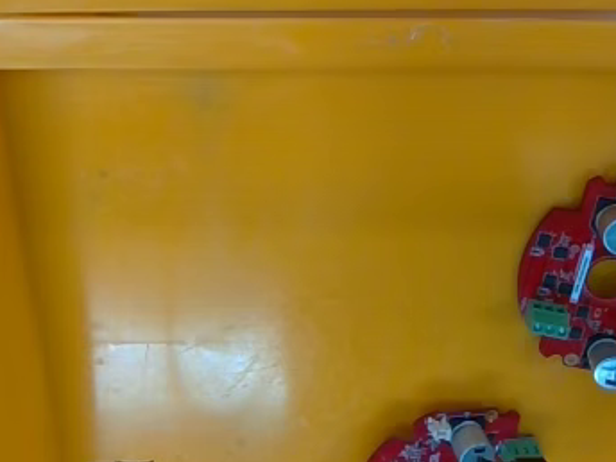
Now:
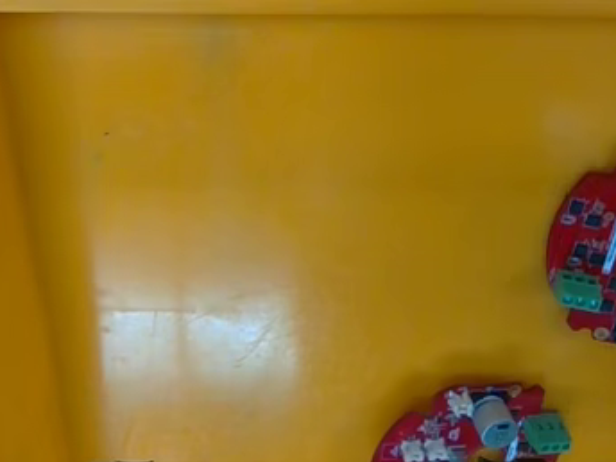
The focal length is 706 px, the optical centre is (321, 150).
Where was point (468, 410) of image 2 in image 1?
[447, 435]
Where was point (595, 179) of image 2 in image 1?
[560, 214]
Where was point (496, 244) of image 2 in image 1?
[470, 276]
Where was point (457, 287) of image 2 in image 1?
[434, 317]
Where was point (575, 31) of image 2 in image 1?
[538, 78]
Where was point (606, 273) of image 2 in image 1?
[573, 302]
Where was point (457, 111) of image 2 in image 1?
[431, 152]
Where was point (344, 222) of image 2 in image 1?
[327, 257]
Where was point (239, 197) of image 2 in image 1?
[227, 234]
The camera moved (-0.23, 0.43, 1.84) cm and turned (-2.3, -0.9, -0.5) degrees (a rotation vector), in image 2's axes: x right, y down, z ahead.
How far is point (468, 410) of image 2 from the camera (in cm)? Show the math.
Same point in image 1: (447, 435)
Lens distortion: small
Corrected for the turn = (447, 435) rotated by (2.3, 0.9, 0.5) degrees = (454, 404)
Parallax in x = 454 - 468 = -14 px
Pixels from centre = 454 - 321 = 133 px
Depth = (focal length * move right - pixels from centre * move ahead) / parallax = (706 * (-0.23) - 133 * 1.84) / (-14) = (-162.38 - 244.72) / (-14) = -407.1 / (-14) = 29.1 cm
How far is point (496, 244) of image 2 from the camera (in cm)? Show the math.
Same point in image 1: (470, 276)
Lens distortion: small
Corrected for the turn = (470, 276) rotated by (2.3, 0.9, 0.5) degrees = (480, 249)
Parallax in x = 480 - 496 = -16 px
Pixels from centre = 480 - 321 = 159 px
Depth = (focal length * move right - pixels from centre * move ahead) / parallax = (706 * (-0.23) - 159 * 1.84) / (-16) = (-162.38 - 292.56) / (-16) = -454.94 / (-16) = 28.4 cm
